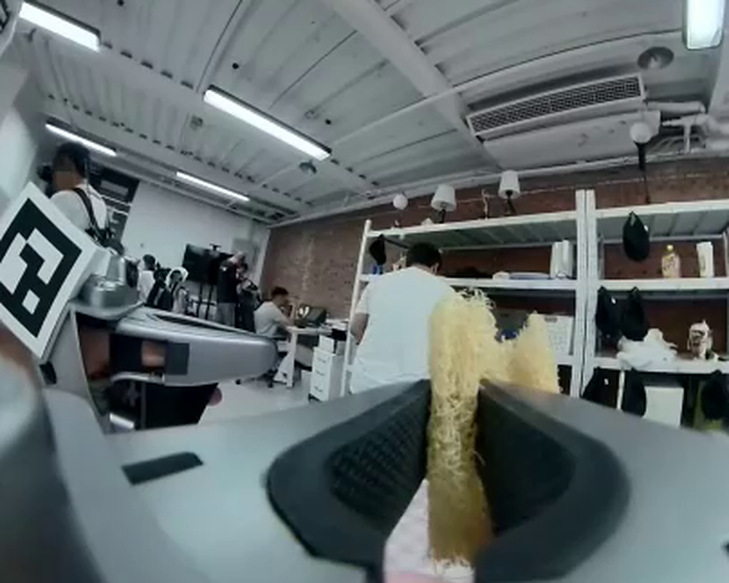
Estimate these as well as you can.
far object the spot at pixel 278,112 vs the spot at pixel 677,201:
the spot at pixel 278,112
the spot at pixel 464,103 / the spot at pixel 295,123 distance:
1.80 meters
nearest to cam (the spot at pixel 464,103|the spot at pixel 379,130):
the spot at pixel 464,103
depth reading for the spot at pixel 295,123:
2.62 meters
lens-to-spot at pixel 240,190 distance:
4.49 meters
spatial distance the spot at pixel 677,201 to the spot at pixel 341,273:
3.87 meters
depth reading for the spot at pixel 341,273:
3.93 meters
